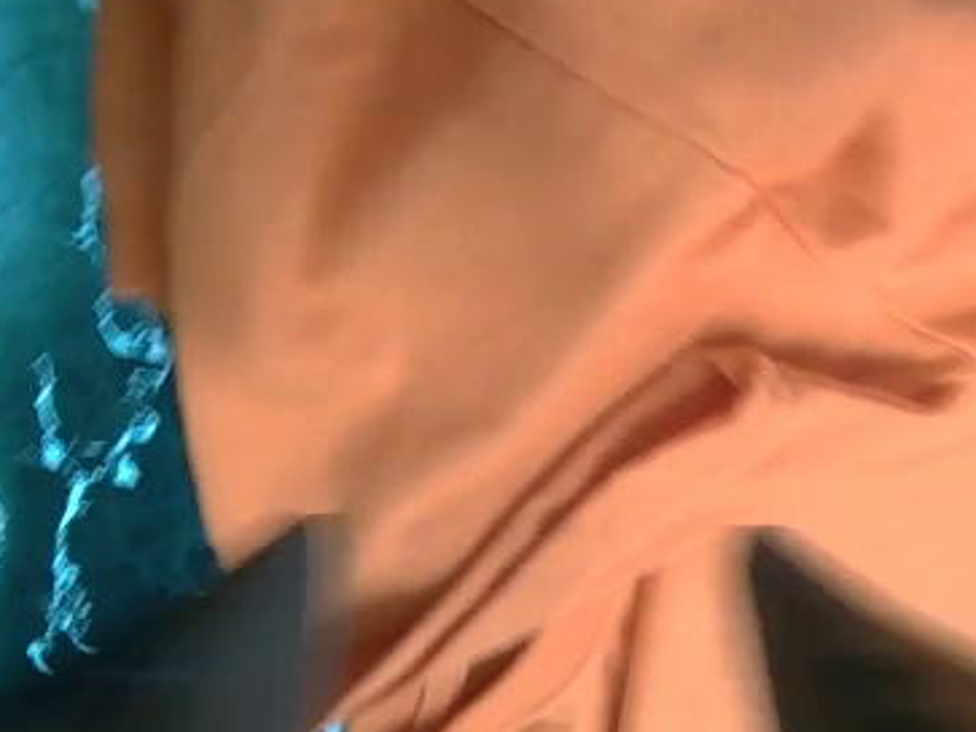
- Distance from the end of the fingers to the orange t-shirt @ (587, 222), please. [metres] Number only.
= 0.055
